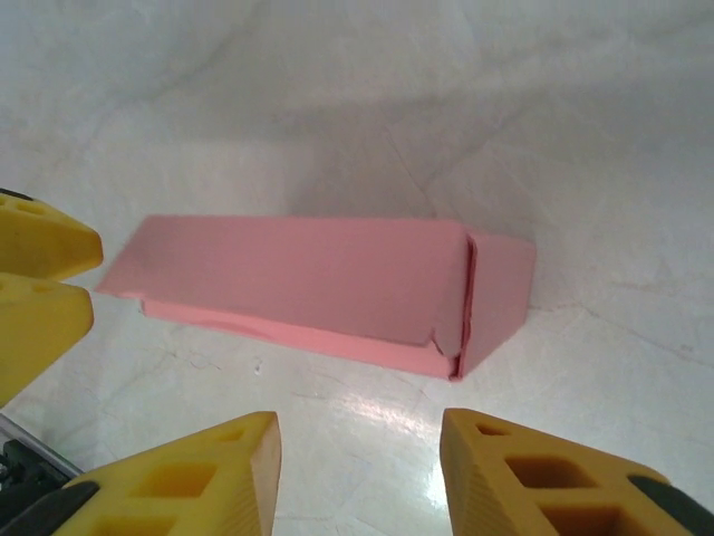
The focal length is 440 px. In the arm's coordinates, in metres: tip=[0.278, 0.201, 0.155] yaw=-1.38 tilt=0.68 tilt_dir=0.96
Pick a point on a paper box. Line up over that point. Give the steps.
Paper box: pixel (422, 296)
Where the gripper would land: (499, 340)
Error right in the image ≈ 0.005 m, ignoring height (the point only appears left of the landing spot because of the viewpoint)
Error up in the image ≈ 0.028 m
Image right, in the arm's axes = (cos(yaw), sin(yaw)) = (cos(-1.38), sin(-1.38)) = (0.190, -0.982)
Image up, in the arm's axes = (-sin(yaw), cos(yaw)) = (0.982, 0.190)
Move = error right · image right + error up · image up = 0.005 · (0.190, -0.982) + 0.028 · (0.982, 0.190) = (0.028, 0.000) m
Target = tip + move = (0.278, 0.201) + (0.028, 0.000) = (0.306, 0.201) m
Length of the move = √(0.028² + 0.000²) = 0.028 m
Already lined up (within 0.02 m)? 0.028 ≥ 0.02, so no
